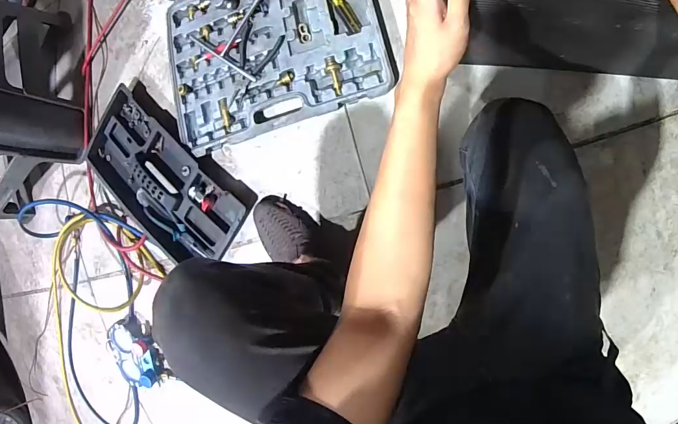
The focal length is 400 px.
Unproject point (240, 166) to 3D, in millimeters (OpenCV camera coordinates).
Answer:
(-203, -85, 794)

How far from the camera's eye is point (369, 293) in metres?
0.360

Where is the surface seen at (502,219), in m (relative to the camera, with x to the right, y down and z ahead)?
(0.188, 0.012, 0.439)

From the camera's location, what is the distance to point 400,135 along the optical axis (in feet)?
1.193

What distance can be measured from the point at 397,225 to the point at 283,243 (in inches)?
15.45

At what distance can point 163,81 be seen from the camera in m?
0.818

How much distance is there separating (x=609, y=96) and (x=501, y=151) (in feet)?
1.262

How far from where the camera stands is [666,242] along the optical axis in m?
0.633

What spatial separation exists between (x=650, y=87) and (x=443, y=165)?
1.553 ft

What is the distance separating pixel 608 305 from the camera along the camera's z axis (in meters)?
0.677

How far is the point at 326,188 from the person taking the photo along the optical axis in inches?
29.85

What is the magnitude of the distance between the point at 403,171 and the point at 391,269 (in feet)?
0.298

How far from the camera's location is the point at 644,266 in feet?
2.134

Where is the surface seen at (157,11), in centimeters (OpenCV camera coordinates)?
(-47.6, -44.6, 81.4)

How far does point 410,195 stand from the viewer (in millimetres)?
364

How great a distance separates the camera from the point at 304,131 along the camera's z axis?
0.754 m
